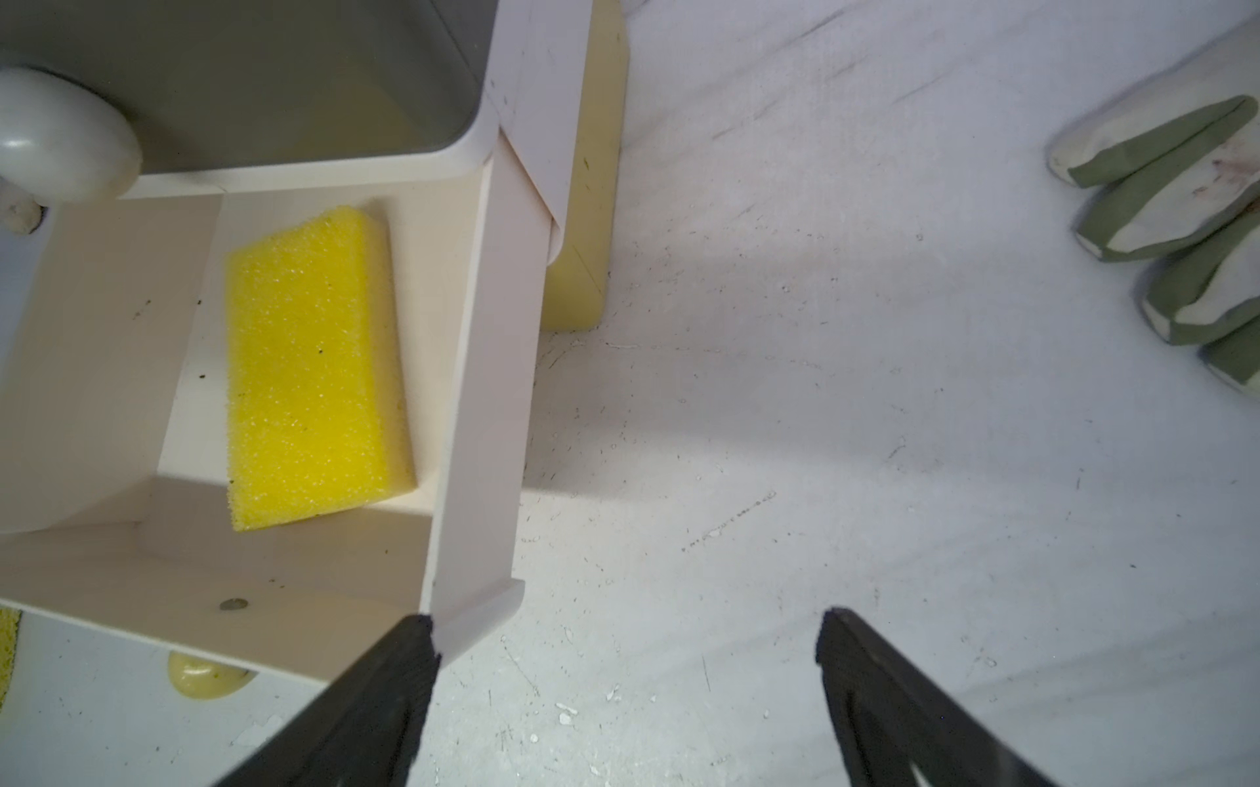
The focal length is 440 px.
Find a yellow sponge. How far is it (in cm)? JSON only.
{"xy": [317, 408], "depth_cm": 17.5}
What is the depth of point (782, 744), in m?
0.201
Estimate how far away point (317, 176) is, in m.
0.140
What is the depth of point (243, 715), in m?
0.257
